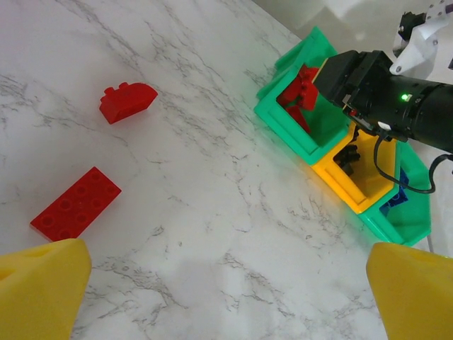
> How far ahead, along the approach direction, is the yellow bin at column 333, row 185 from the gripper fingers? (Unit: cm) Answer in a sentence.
Looking down the gripper's axis, the fingertips are behind the yellow bin at column 333, row 185 by 28.3 centimetres.
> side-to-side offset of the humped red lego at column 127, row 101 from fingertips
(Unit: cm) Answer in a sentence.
The lateral shift required before the jaws line up with the humped red lego at column 127, row 101 is 9.5 centimetres to the left.
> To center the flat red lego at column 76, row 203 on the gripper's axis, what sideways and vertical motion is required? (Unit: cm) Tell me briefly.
It's 12.1 centimetres to the left and 5.8 centimetres down.
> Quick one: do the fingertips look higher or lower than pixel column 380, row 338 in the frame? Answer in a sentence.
The fingertips are higher in the frame.
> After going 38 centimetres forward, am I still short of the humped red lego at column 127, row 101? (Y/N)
N
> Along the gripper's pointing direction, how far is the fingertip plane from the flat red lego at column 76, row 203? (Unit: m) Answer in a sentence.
Along the gripper's pointing direction, the flat red lego at column 76, row 203 lies ahead of the fingertips by 0.105 metres.
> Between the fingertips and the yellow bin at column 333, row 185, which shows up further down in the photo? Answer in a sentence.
In the photo, the fingertips appear further down.
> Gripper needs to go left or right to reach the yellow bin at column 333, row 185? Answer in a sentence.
Relative to the end effector, the yellow bin at column 333, row 185 falls on the right.
